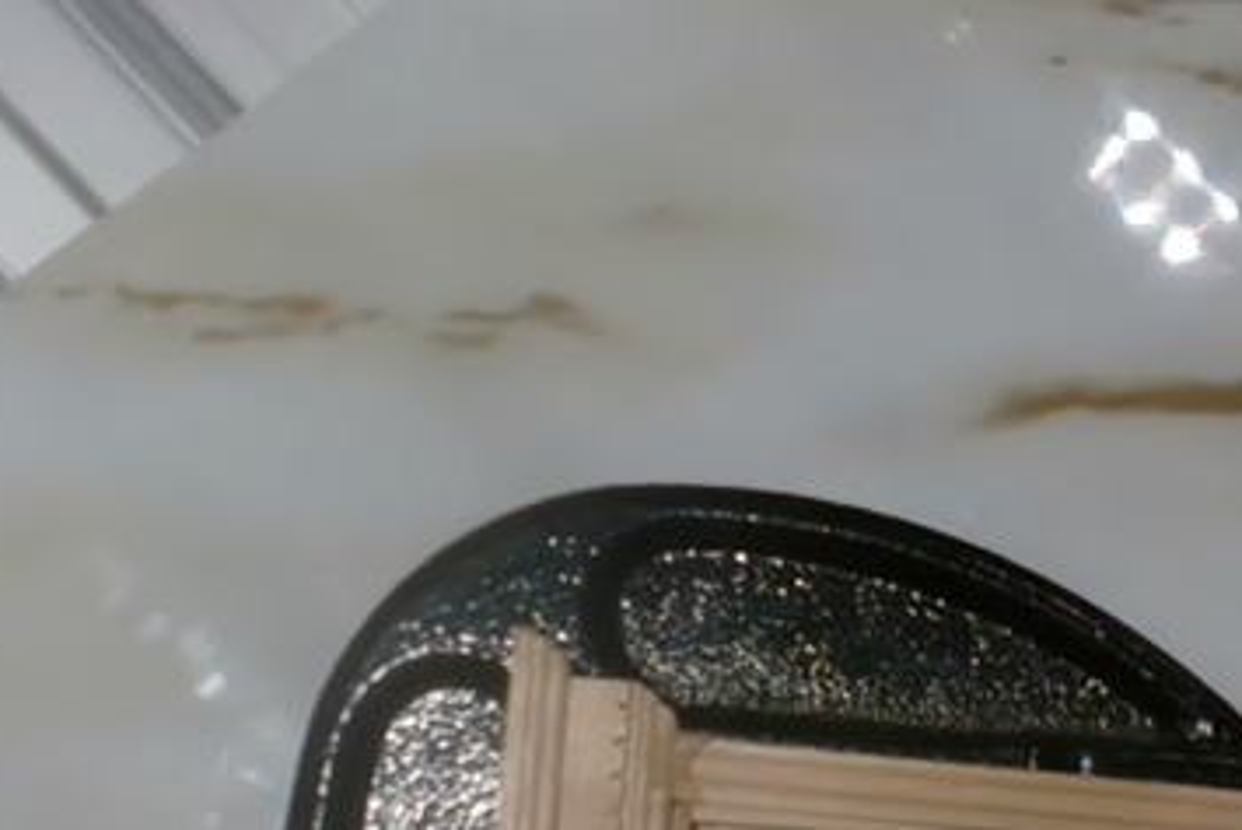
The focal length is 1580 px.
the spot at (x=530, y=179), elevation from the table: 0 mm
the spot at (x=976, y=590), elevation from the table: 17 mm
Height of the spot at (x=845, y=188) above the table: 0 mm
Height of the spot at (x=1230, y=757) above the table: 20 mm
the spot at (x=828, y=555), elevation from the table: 15 mm
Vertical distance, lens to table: 239 mm
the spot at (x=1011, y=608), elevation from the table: 17 mm
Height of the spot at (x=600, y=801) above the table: 31 mm
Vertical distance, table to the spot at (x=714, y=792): 25 mm
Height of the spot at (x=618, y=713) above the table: 31 mm
